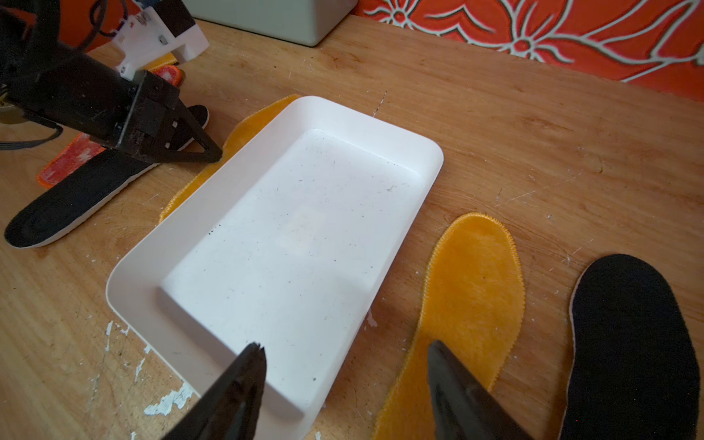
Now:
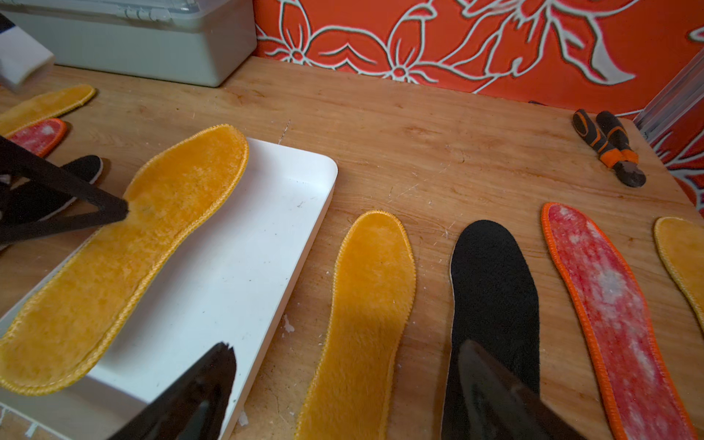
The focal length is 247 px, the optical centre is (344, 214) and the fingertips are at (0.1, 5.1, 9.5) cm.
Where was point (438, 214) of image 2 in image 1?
[559, 234]
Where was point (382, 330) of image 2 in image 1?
[479, 357]
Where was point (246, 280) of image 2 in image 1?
[331, 259]
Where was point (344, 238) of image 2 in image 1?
[440, 238]
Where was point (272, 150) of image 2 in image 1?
[366, 122]
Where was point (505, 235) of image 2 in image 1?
[655, 281]
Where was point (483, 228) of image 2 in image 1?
[622, 264]
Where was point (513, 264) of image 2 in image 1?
[663, 323]
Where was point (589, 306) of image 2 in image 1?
out of view
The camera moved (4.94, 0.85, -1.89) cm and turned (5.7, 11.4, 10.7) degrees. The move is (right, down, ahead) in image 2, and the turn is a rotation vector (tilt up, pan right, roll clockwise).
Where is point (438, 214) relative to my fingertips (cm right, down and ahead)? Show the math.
Same point in image 1: (559, 234)
Lens distortion: small
Corrected for the turn = (559, 234) rotated by (-5.7, -11.4, -10.7) degrees = (488, 223)
Disparity in x = 488 - 438 = 50 px
Pixels from centre = 488 - 344 = 144 px
Depth = (focal length · move right - pixels from centre · move ahead) / disparity = (247 · 4.94 - 144 · (-1.89)) / 50 = (1220.18 - (-272.16)) / 50 = 1492.34 / 50 = 29.8 cm
Right of the camera = (x - centre x) · depth / focal length = (438 - 344) · 29.8 / 247 = 11.3 cm
Down from the camera = (y - centre y) · depth / focal length = (214 - 214) · 29.8 / 247 = 0.0 cm
Offset = (right, down, depth) - fingertips = (11.3, 0.0, 29.8) - (0.1, 5.1, 9.5) = (11.2, -5.1, 20.3) cm
Would closing now pinch that exact spot? no
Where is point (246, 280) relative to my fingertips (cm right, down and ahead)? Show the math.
Same point in image 1: (331, 259)
Lens distortion: small
Corrected for the turn = (331, 259) rotated by (-5.7, -11.4, -10.7) degrees = (291, 293)
Disparity in x = 291 - 246 = 45 px
Pixels from centre = 291 - 344 = -53 px
Depth = (focal length · move right - pixels from centre · move ahead) / disparity = (247 · 4.94 - (-53) · (-1.89)) / 45 = (1220.18 - 100.17) / 45 = 1120.01 / 45 = 24.9 cm
Right of the camera ≈ -9.9 cm
Down from the camera ≈ 6.2 cm
Offset = (right, down, depth) - fingertips = (-9.9, 6.2, 24.9) - (0.1, 5.1, 9.5) = (-10.0, 1.1, 15.4) cm
Would closing now pinch that exact spot? no
